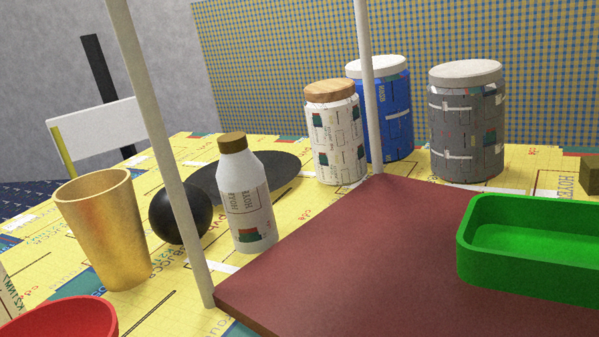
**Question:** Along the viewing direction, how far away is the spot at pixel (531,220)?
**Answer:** about 15.5 inches

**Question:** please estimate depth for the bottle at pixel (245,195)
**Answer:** about 17.3 inches

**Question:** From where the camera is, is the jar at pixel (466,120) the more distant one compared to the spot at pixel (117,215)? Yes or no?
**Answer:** yes

